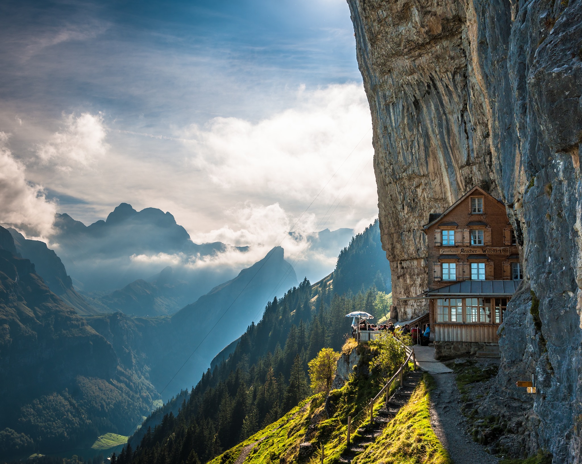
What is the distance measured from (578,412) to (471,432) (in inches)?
276

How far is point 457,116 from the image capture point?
51156 millimetres

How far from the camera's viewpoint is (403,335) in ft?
113

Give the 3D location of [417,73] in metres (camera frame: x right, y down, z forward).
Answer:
(14.46, -18.04, 53.31)

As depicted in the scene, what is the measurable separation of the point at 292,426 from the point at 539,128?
41.7 m

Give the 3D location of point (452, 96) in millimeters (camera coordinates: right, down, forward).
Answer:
(17627, -14759, 51031)

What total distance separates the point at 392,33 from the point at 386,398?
41.4 metres

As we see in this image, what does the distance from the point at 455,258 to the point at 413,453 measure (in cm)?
2462

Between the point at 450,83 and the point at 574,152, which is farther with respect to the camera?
the point at 450,83

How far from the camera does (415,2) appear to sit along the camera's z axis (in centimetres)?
4866

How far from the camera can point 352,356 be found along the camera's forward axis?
130 ft

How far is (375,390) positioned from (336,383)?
45.7 feet

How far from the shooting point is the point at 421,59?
51.7 meters

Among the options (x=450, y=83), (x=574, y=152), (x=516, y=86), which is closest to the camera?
(x=574, y=152)

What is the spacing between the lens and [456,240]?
41719 millimetres

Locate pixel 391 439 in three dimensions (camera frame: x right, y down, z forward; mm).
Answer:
(4749, 9779, 22047)

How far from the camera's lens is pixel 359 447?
23625mm

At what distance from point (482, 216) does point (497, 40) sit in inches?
702

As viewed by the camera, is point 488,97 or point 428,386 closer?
point 428,386

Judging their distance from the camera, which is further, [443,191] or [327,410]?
[443,191]

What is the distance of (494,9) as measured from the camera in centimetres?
2770

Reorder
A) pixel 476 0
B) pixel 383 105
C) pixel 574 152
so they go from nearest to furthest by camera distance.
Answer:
pixel 574 152, pixel 476 0, pixel 383 105

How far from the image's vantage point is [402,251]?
67.1 meters
